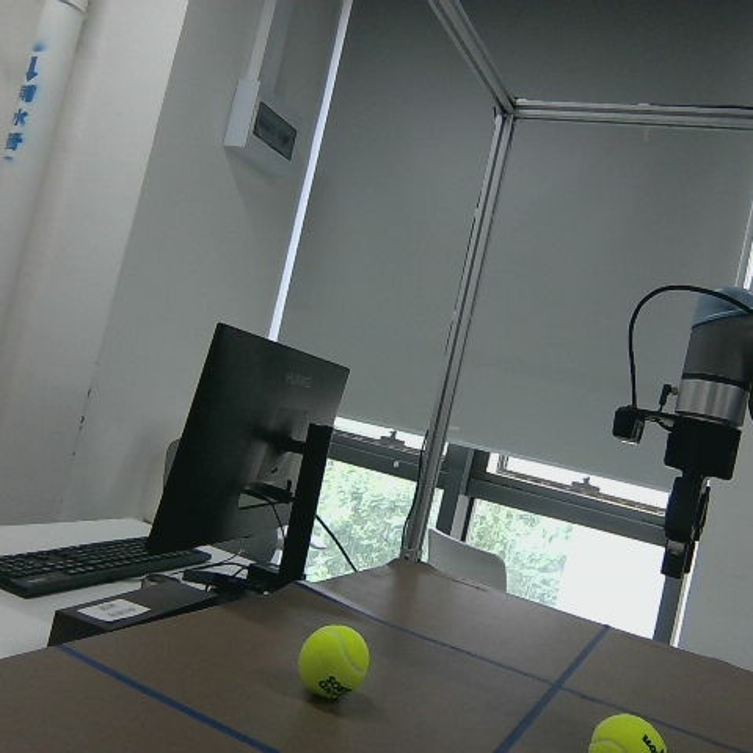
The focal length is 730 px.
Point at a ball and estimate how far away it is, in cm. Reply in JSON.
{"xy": [333, 662], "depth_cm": 69.6}
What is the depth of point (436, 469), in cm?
142.2
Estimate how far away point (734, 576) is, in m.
2.235
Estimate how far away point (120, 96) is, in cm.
225.8
